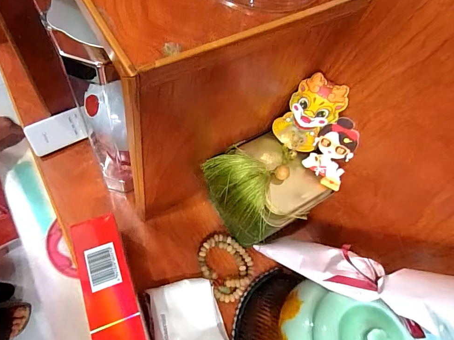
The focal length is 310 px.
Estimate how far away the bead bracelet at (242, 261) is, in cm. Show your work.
Endpoints: (226, 233), (226, 303)
True size ≈ 9.2 cm
Size in the image = 303 − 233 = 70 px
Distance from the camera = focal length × true size / size in the image = 310 × 9.2 / 70 = 40.7 cm
